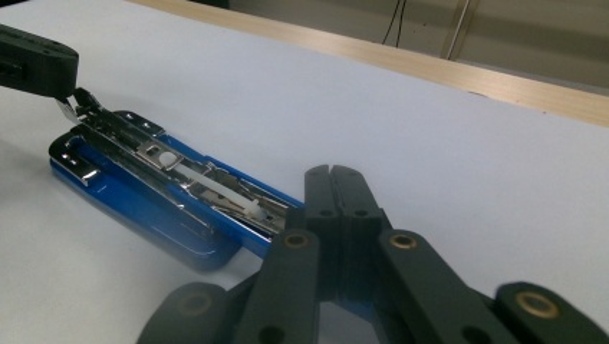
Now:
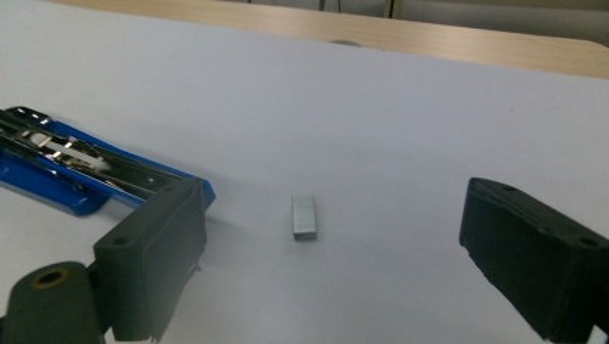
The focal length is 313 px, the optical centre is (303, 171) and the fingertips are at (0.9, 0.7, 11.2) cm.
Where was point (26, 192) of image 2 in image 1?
[130, 223]
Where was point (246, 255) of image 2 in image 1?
out of view
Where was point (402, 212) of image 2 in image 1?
out of view
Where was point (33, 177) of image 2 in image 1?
[143, 204]
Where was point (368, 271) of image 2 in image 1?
out of view
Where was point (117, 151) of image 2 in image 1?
[276, 193]
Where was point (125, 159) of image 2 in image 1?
[286, 206]
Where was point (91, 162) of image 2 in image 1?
[244, 206]
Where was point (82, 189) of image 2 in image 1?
[213, 235]
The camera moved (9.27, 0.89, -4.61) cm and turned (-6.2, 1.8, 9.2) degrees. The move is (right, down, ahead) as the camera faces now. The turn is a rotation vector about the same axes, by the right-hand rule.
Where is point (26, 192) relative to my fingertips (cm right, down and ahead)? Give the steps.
Same point in image 1: (130, 223)
Lens distortion: small
With the camera's turn undone = (130, 223) rotated by (6.2, -1.8, -9.2) degrees = (128, 217)
Shift in x = 128 - 26 = 102 px
Pixels from centre = 128 - 303 = -175 px
Depth = (focal length × move right - pixels from centre × move ahead) / shift = (313 × 9.27 - (-175) × (-4.61)) / 102 = (2901.51 - 806.75) / 102 = 2094.76 / 102 = 20.5 cm
Right of the camera ≈ -18.4 cm
Down from the camera ≈ 1.4 cm
Offset = (right, down, depth) - fingertips = (-18.4, 1.4, 20.5) - (0.9, 0.7, 11.2) = (-19.3, 0.7, 9.3) cm
Would the fingertips close on that exact spot? no
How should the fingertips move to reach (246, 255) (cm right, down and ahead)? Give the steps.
Same point in image 1: out of view, so can't triangulate
Depth ≈ 16.9 cm
Right of the camera = (x - centre x) × depth / focal length = (246 - 303) × 16.9 / 313 = -3.1 cm
Down from the camera = (y - centre y) × depth / focal length = (255 - 171) × 16.9 / 313 = 4.5 cm
Offset = (right, down, depth) - fingertips = (-3.1, 4.5, 16.9) - (0.9, 0.7, 11.2) = (-4.0, 3.8, 5.7) cm
Would the fingertips close on that exact spot? no
